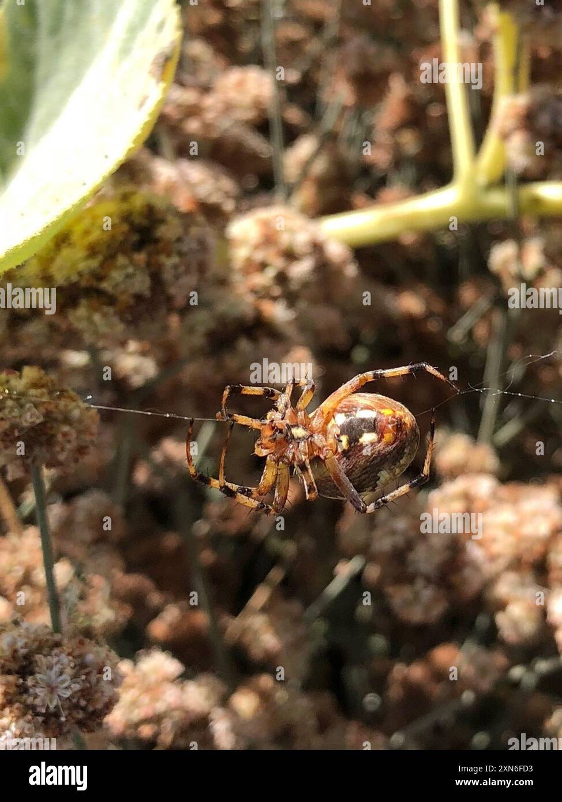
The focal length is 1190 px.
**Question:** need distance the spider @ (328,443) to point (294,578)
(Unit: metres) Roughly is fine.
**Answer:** 0.04 metres

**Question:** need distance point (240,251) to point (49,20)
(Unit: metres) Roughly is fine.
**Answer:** 0.03 metres

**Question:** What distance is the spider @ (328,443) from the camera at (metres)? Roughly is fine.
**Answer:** 0.13 metres

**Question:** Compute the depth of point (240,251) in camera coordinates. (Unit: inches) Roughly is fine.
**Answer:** 5 inches

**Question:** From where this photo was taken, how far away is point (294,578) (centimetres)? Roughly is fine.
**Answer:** 16 centimetres

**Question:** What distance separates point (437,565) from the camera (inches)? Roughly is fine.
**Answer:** 5 inches

